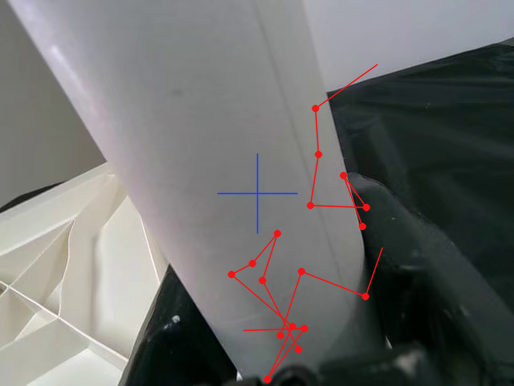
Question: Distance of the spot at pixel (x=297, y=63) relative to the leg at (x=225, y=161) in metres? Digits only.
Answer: 0.026

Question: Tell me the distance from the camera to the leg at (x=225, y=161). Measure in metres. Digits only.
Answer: 0.063

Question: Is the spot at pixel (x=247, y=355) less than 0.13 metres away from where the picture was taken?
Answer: yes

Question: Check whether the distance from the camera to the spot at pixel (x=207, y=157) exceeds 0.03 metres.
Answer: yes

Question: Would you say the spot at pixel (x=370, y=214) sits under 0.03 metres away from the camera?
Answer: no

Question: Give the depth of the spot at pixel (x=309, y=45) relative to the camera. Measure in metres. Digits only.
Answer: 0.072

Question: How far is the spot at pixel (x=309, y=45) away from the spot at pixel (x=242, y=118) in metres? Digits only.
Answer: 0.025

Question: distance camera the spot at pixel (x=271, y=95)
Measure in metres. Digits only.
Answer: 0.065

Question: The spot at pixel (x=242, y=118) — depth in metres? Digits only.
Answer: 0.063

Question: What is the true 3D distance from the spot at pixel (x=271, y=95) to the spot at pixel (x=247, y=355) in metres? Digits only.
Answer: 0.051

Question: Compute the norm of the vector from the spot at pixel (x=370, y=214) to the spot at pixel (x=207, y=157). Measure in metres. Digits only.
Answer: 0.034

